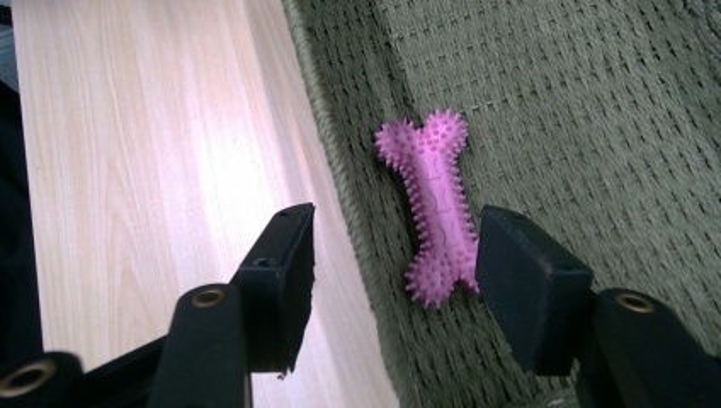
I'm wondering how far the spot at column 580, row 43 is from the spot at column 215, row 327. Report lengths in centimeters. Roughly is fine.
30 cm.
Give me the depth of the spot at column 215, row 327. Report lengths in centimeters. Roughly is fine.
6 cm.
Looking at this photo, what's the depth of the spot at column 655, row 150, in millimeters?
240 mm.
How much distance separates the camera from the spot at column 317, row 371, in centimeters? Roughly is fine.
24 cm.
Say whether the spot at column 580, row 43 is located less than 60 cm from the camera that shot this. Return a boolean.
True
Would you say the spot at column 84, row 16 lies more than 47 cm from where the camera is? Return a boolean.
False
